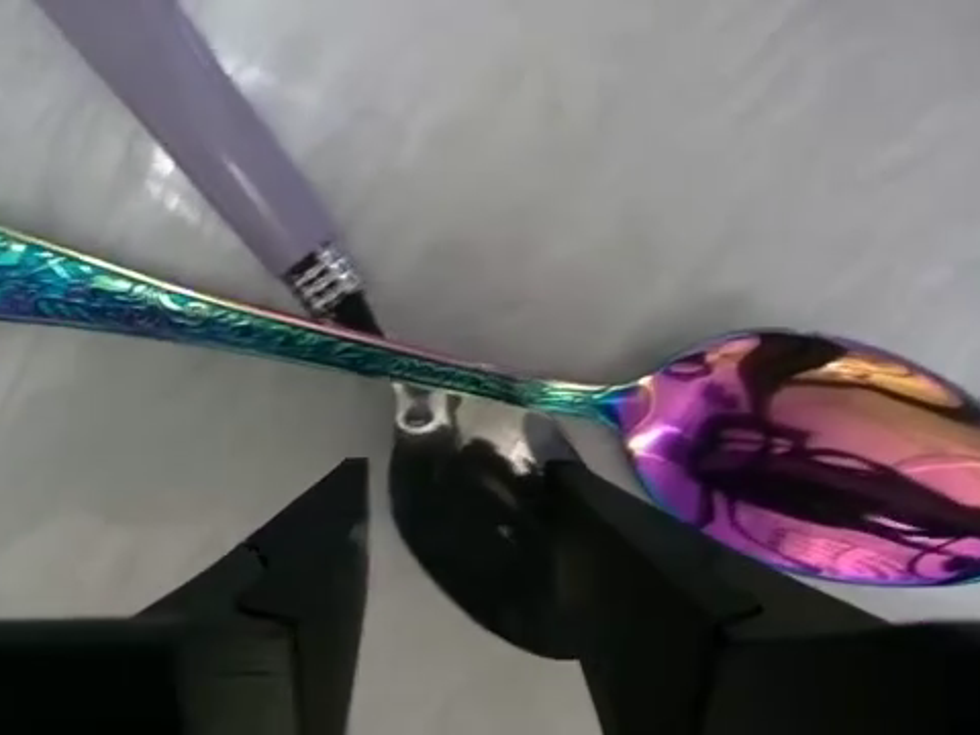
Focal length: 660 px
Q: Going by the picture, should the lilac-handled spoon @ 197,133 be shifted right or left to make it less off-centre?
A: right
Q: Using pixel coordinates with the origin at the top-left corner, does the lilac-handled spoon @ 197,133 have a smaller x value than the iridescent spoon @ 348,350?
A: yes
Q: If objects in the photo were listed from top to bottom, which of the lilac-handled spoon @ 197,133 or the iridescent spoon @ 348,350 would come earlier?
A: the lilac-handled spoon
